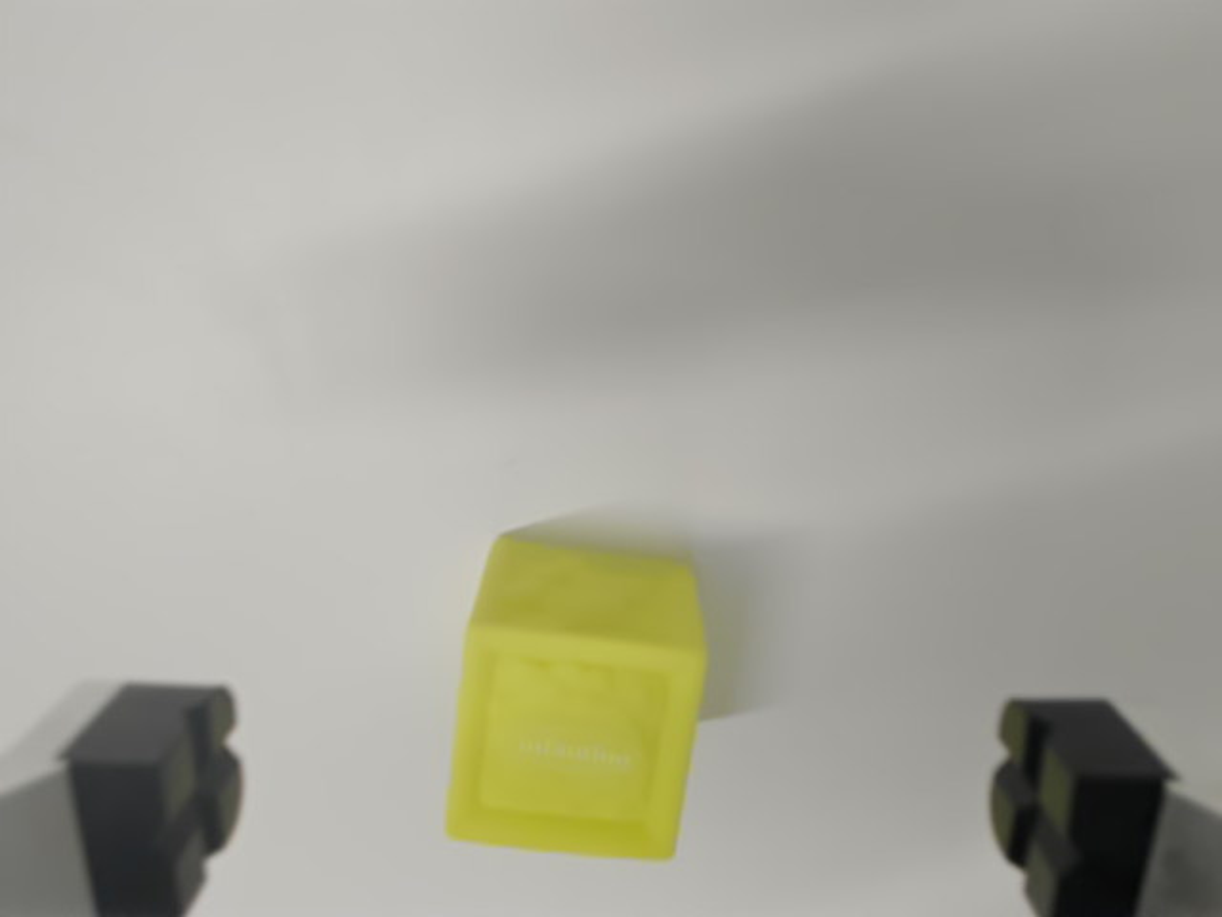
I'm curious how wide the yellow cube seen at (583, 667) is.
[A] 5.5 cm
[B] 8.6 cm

A

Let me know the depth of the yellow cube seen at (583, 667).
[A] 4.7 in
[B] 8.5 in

B

